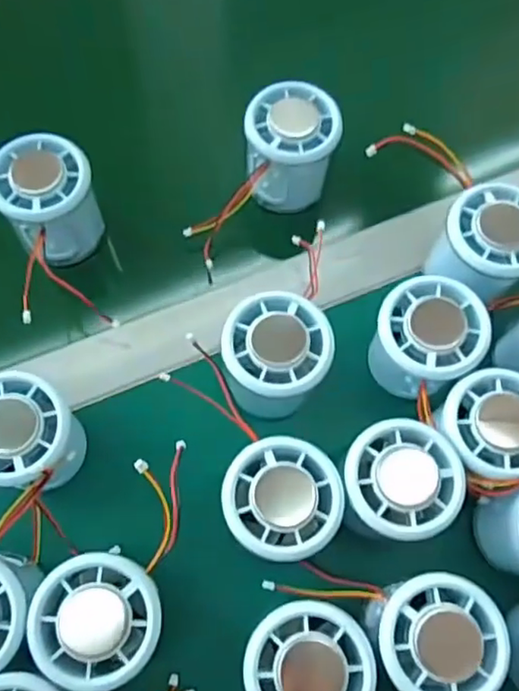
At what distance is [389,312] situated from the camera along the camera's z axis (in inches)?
12.68

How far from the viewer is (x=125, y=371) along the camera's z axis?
1.158ft

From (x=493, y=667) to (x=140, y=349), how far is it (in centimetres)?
24.4

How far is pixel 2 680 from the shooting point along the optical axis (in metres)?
0.246

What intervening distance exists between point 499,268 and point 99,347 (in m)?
0.229

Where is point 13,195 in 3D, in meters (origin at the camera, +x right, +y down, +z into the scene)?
(-0.138, -0.084, 0.341)

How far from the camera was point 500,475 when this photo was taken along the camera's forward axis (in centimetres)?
29.3

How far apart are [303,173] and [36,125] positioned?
906 millimetres

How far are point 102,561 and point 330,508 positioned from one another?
10.8 centimetres

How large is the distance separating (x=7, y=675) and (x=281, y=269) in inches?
10.47

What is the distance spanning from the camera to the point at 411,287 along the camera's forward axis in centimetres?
32.9

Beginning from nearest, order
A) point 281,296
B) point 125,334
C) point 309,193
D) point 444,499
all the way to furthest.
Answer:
point 444,499 < point 281,296 < point 125,334 < point 309,193

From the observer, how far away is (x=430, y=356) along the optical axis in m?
0.315

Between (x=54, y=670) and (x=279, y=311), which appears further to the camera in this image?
(x=279, y=311)

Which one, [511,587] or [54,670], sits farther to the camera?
[511,587]

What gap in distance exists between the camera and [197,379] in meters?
0.363

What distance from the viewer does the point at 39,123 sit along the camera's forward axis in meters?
1.143

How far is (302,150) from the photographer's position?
1.203 feet

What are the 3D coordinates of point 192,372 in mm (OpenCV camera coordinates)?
(-41, 16, 362)

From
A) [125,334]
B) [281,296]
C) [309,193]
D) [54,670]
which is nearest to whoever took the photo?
[54,670]

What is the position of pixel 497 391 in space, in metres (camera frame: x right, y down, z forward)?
(0.122, 0.024, 0.313)

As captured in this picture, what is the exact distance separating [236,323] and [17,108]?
1037mm
